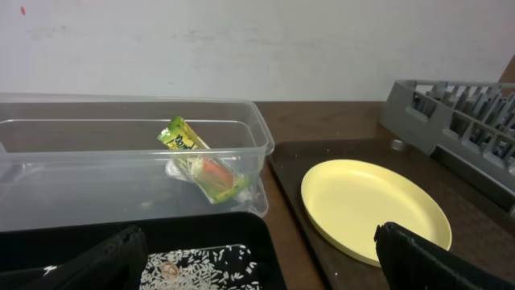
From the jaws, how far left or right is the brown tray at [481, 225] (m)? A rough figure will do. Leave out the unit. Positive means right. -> +0.30
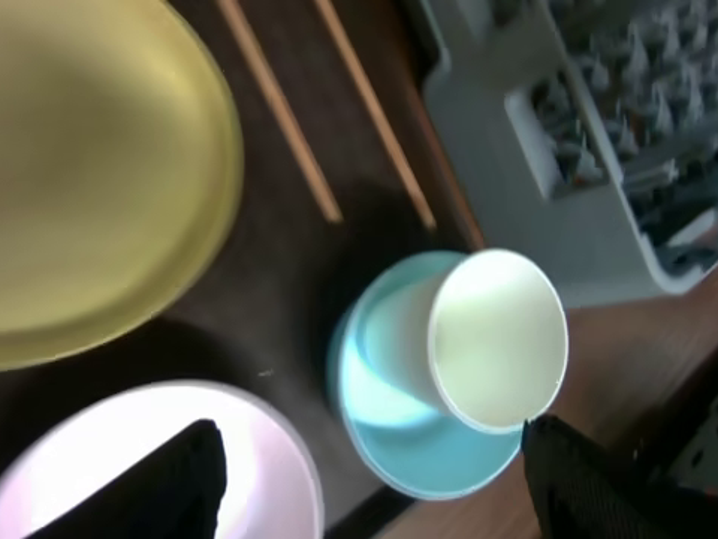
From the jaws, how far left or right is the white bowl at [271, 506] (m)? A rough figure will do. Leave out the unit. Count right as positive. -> -0.04
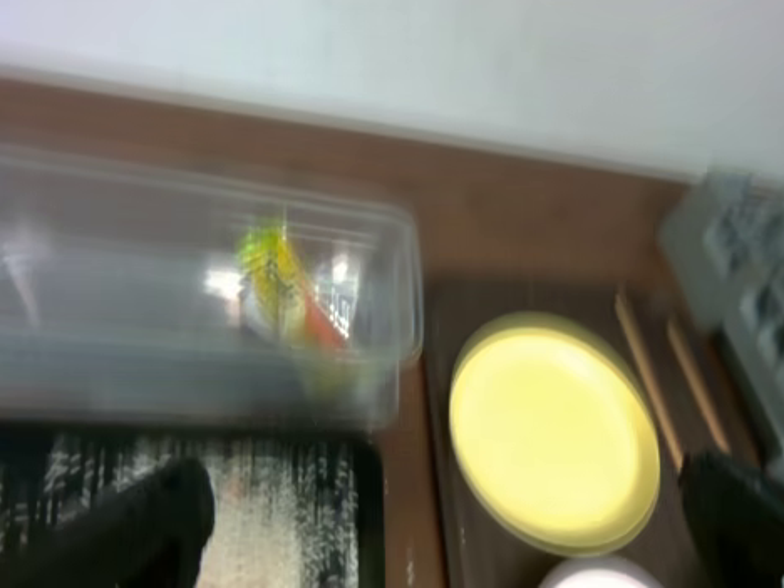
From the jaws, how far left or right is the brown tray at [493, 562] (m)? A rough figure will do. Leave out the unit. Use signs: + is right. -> +0.04
